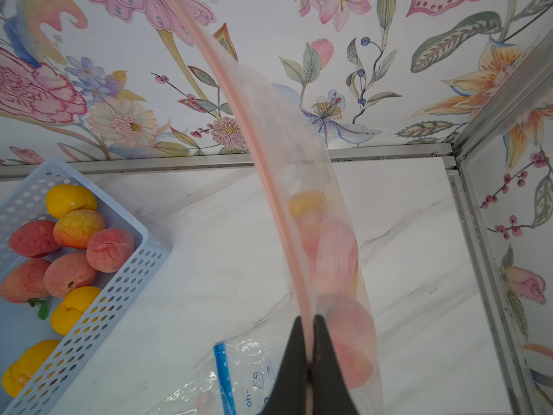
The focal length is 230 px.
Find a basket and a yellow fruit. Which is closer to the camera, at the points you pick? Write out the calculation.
Basket: pixel (49, 382), depth ≈ 30.9 cm
Yellow fruit: pixel (67, 197), depth ≈ 38.7 cm
Depths: 30.9 < 38.7
Closer to the camera: basket
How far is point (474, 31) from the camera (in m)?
0.30
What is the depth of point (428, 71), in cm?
35.4
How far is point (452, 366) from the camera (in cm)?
33.5
